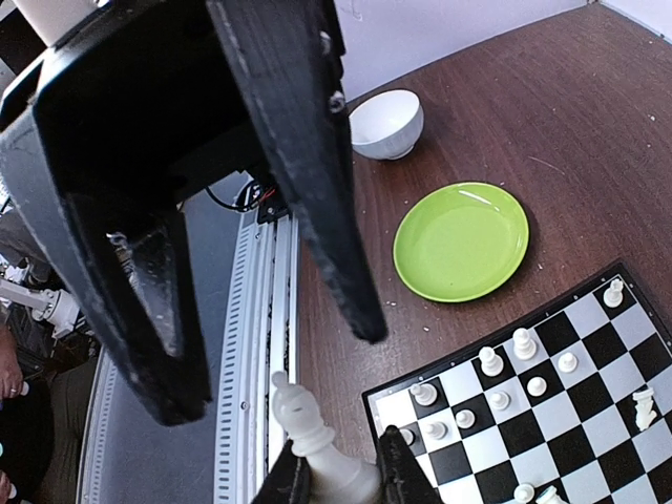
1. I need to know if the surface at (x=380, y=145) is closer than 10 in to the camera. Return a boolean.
false
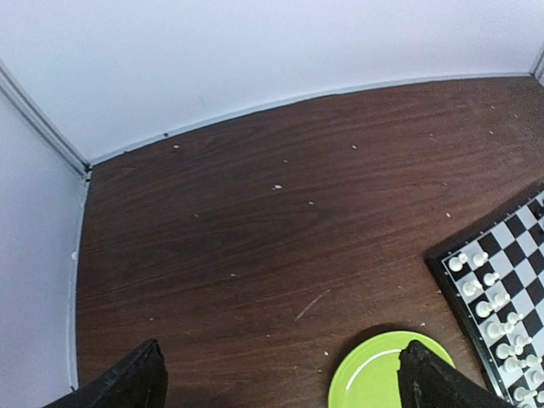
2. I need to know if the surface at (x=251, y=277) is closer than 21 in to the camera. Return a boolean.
true
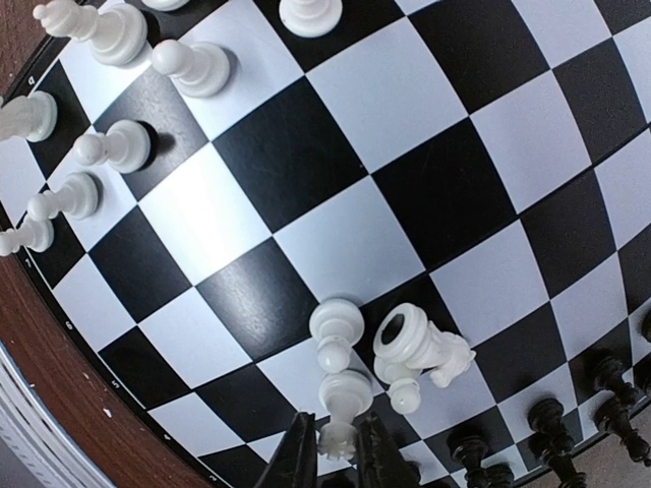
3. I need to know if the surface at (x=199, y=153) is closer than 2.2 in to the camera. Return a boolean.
false
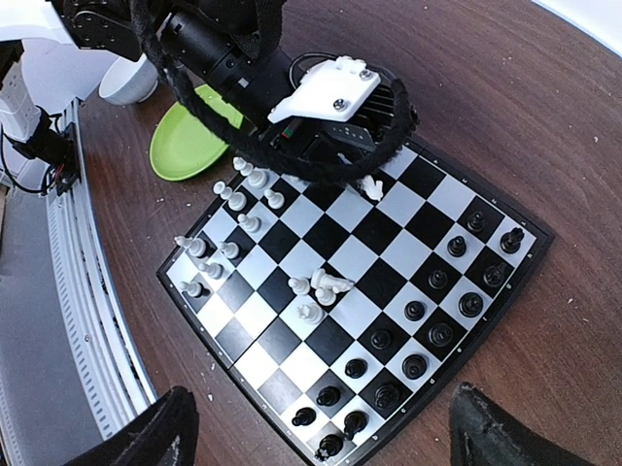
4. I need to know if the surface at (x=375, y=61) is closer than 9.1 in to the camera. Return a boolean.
false
